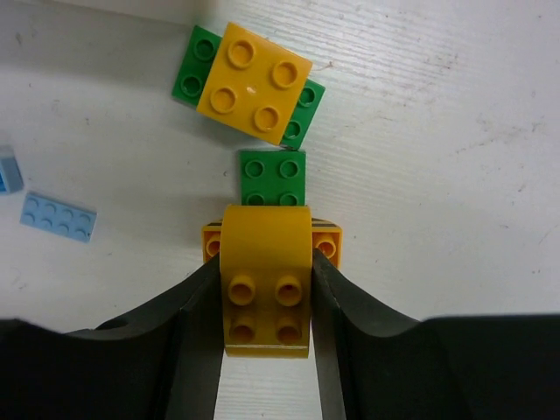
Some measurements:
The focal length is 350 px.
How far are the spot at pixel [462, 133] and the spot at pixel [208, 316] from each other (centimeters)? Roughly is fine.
roughly 16 cm
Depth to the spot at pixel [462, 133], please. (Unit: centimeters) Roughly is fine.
roughly 19 cm
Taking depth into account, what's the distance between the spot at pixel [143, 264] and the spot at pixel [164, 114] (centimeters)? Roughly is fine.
roughly 8 cm
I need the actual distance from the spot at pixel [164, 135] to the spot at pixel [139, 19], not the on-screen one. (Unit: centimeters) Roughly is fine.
roughly 5 cm
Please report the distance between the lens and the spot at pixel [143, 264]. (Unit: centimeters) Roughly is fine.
roughly 18 cm
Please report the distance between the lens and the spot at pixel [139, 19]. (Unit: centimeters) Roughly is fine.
roughly 15 cm
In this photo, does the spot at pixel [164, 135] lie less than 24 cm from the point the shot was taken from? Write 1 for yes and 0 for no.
1
